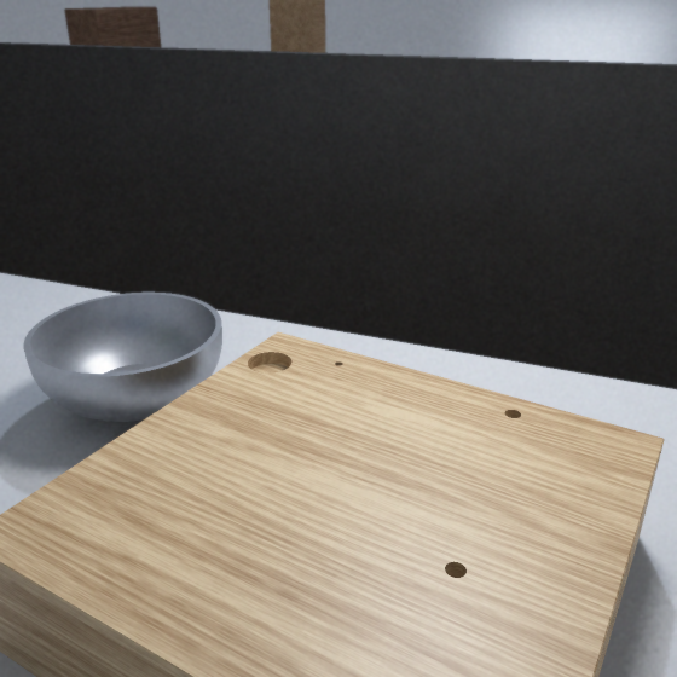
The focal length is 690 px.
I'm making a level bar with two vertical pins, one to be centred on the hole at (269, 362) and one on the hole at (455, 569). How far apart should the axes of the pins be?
0.17 m
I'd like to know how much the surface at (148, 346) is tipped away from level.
47°
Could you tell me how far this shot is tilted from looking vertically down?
63°
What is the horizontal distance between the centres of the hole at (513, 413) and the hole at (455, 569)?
0.11 m
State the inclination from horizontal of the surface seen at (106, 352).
47°
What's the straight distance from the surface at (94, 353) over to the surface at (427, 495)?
0.29 m
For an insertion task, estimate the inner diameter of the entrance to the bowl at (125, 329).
0.11 m
